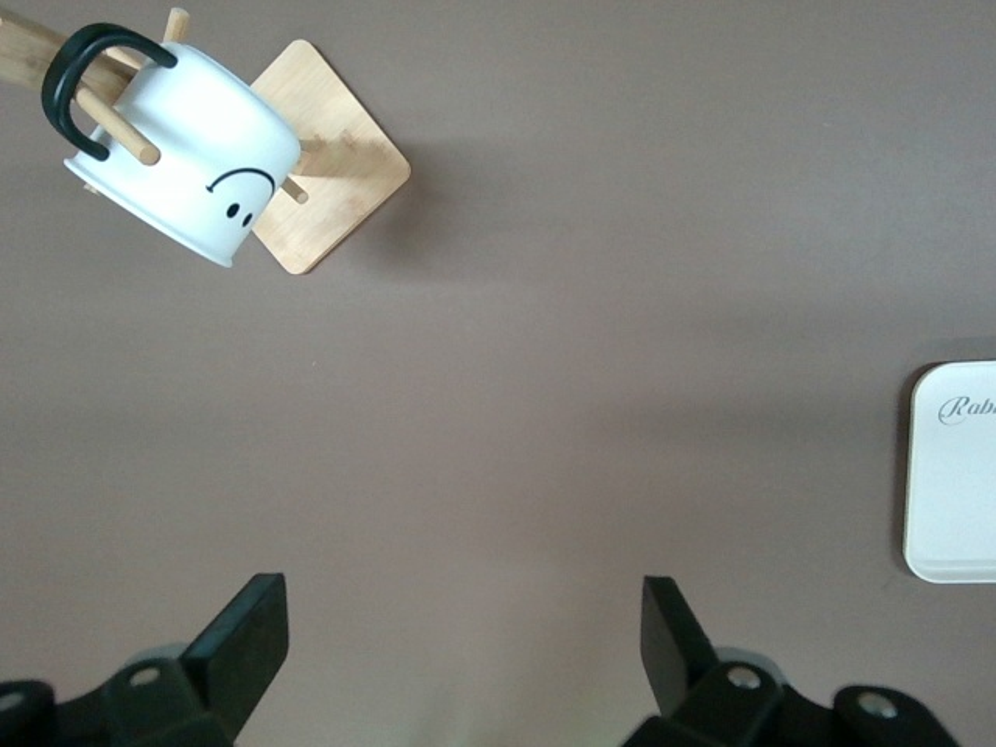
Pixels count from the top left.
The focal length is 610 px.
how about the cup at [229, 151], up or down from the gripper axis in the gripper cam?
up
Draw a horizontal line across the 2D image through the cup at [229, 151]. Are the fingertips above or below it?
below
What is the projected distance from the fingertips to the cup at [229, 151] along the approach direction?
16.4cm
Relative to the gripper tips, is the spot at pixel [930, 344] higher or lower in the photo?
higher
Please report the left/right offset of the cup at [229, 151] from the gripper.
left 13.3cm
